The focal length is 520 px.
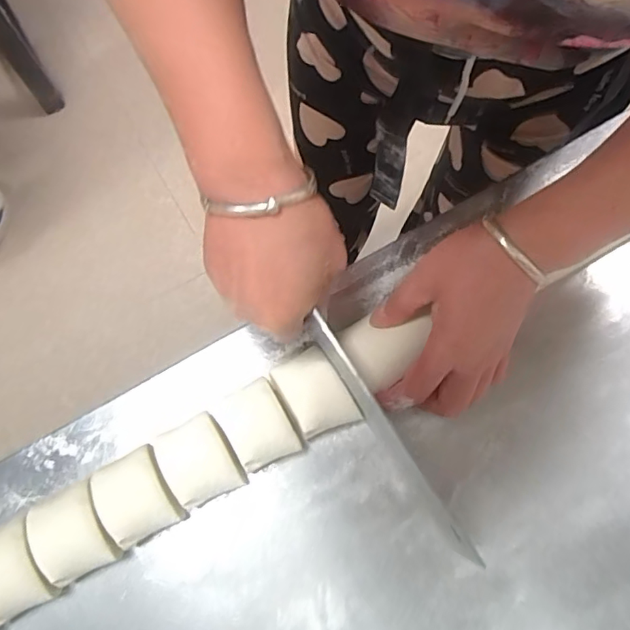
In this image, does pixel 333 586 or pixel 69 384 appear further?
pixel 69 384

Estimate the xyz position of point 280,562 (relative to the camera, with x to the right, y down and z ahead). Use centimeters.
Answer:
(-2.3, 16.5, 34.8)

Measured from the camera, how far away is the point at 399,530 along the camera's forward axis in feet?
1.162

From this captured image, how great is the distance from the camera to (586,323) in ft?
1.283

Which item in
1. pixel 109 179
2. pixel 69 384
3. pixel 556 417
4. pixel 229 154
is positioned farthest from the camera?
pixel 109 179

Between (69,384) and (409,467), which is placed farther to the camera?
(69,384)

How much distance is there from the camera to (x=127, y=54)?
1340 mm

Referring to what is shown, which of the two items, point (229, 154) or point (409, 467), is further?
point (409, 467)

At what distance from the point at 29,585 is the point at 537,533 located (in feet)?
1.078

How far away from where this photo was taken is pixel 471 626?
0.337 metres

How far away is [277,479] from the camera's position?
0.361 m

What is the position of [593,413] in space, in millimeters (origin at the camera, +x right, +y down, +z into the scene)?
(200, 71, 377)

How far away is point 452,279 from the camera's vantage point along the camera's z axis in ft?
1.034

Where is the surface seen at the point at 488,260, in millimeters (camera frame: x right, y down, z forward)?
(103, -32, 309)

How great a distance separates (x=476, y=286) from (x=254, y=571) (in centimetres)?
23.4

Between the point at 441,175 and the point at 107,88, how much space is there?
1.019 meters

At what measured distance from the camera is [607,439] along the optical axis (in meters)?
0.372

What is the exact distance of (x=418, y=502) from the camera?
1.180 feet

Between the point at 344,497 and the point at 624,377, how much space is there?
222 millimetres

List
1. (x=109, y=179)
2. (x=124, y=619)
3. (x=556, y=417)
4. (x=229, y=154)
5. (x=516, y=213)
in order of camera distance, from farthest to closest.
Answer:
1. (x=109, y=179)
2. (x=556, y=417)
3. (x=124, y=619)
4. (x=516, y=213)
5. (x=229, y=154)

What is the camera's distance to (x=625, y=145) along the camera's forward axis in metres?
0.278

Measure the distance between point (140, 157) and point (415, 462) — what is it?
1.148 meters

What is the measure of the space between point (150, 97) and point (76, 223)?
0.374m
